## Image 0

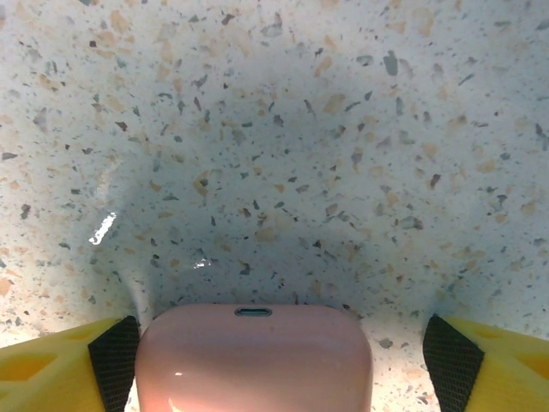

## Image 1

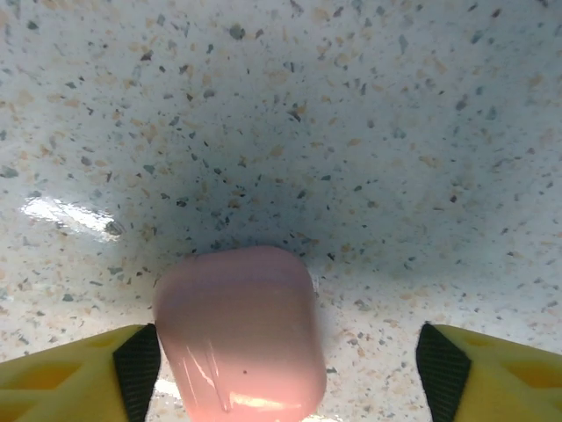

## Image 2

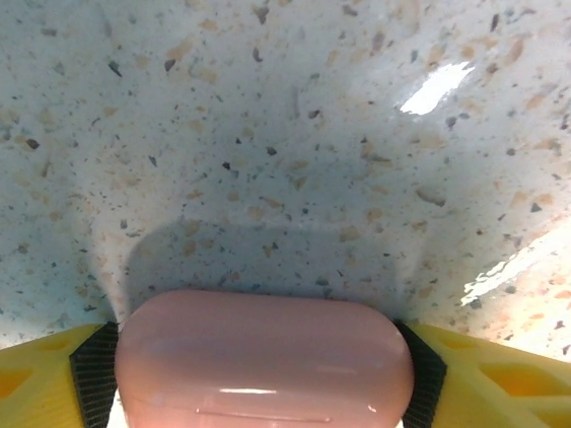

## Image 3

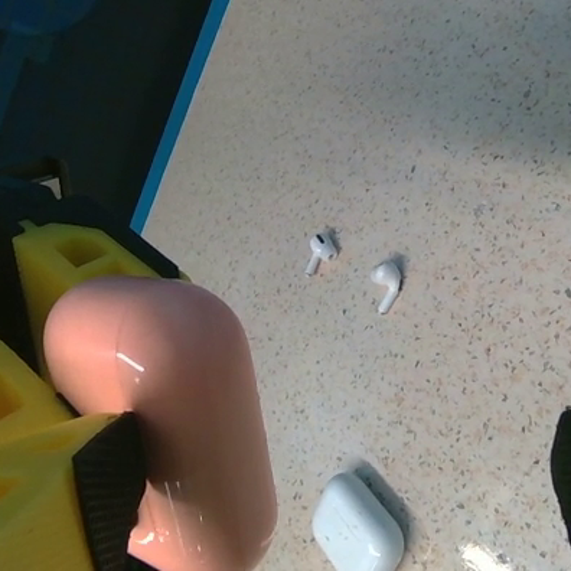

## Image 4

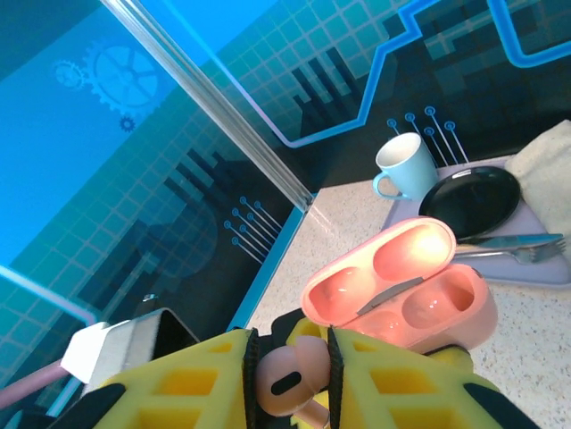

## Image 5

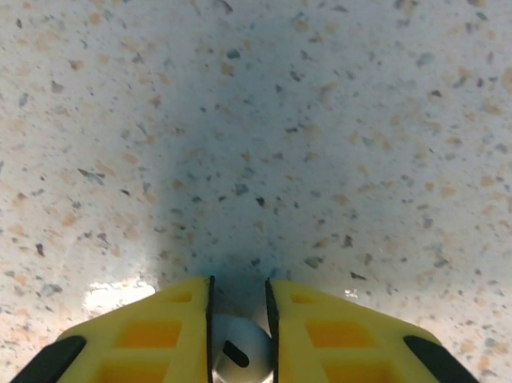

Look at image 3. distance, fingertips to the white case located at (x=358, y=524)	24 cm.
